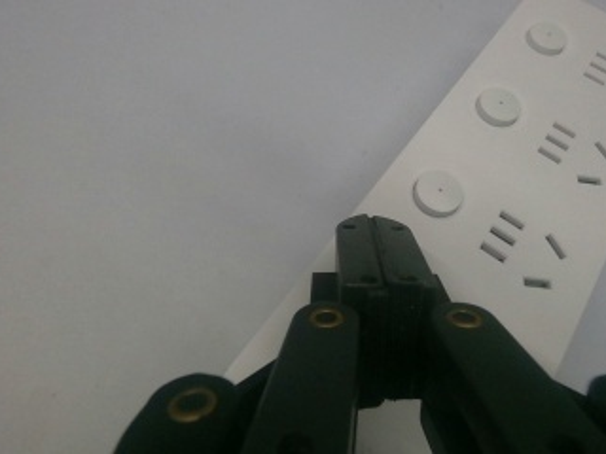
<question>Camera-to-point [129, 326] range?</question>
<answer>about 5.4 inches</answer>
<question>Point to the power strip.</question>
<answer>[531, 159]</answer>
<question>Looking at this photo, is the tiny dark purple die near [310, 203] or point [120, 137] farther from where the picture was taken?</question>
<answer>I'd need a view that shows the tiny dark purple die, and this one doesn't.</answer>
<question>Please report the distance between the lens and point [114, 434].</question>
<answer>about 4.9 inches</answer>
